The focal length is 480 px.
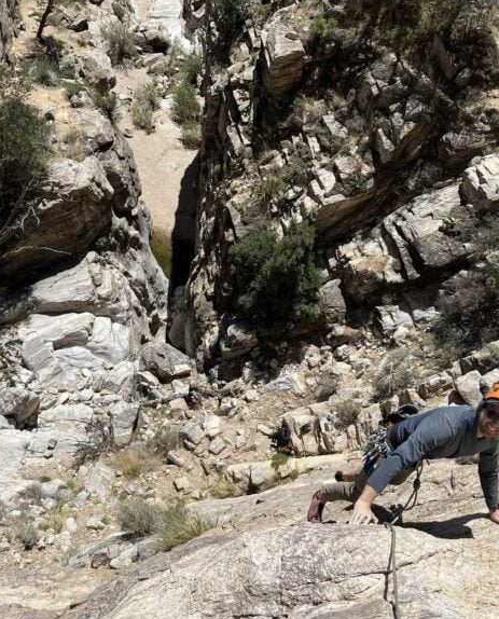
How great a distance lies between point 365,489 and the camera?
331 centimetres

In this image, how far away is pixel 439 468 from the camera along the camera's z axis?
16.7 feet

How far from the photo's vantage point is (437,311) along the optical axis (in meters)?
9.33

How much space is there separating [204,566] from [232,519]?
1.86m

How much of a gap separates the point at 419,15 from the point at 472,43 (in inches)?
55.5

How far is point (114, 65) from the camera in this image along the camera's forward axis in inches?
865

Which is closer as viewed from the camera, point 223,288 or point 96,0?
point 223,288

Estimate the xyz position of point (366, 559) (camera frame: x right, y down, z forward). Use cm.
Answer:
(72, 154, 301)

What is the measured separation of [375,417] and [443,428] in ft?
14.4

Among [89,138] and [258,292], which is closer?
[258,292]

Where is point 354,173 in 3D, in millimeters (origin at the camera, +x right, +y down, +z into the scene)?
(2211, -2886, 10222)

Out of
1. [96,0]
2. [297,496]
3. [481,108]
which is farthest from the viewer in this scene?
[96,0]

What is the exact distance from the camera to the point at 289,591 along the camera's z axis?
3053mm

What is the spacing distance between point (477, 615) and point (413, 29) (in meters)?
11.1

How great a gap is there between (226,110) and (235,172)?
209 centimetres

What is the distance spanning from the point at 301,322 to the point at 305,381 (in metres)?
1.30

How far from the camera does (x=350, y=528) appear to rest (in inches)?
128

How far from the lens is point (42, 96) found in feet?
45.4

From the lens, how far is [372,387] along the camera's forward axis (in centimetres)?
865

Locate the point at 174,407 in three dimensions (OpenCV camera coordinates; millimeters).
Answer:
(-1662, 2145, 10639)

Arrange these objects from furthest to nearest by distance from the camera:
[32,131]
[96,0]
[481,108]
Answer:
[96,0] > [32,131] > [481,108]

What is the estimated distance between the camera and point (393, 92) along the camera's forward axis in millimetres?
10149

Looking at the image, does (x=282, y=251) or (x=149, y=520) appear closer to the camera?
(x=149, y=520)
